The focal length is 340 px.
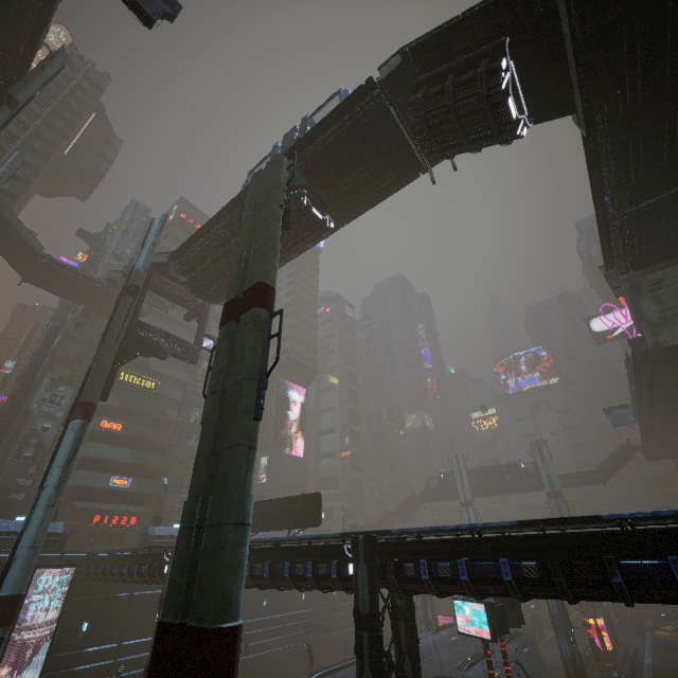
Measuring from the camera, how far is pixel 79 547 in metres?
36.3

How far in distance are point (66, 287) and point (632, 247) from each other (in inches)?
2066

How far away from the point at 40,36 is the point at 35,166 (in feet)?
98.3

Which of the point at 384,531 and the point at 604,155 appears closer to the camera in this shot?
the point at 384,531

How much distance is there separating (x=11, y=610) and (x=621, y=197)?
112ft

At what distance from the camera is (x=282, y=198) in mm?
13953

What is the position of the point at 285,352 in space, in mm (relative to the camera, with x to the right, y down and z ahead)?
(-10859, 2688, 68812)

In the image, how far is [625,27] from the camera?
1144 cm

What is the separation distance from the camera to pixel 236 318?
38.0ft

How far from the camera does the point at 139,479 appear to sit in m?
40.3

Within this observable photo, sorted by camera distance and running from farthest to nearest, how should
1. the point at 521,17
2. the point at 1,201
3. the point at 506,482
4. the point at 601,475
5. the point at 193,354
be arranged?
1. the point at 506,482
2. the point at 601,475
3. the point at 1,201
4. the point at 193,354
5. the point at 521,17

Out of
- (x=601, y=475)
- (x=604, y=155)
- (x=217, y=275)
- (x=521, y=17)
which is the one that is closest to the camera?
(x=521, y=17)

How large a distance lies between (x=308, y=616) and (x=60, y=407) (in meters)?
37.9

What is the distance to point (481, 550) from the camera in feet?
35.2

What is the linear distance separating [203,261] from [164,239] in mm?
38531

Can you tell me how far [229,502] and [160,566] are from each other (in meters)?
18.4

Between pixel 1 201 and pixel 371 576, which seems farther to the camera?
pixel 1 201

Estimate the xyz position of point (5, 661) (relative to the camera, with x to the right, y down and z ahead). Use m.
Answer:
(-21.87, 21.17, 22.25)

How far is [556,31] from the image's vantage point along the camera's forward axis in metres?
11.7

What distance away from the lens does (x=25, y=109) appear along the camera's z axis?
47.8 metres

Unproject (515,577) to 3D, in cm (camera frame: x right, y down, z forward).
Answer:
(532, 720, 1022)

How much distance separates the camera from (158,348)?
25.3 m

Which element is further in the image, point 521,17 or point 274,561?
point 274,561
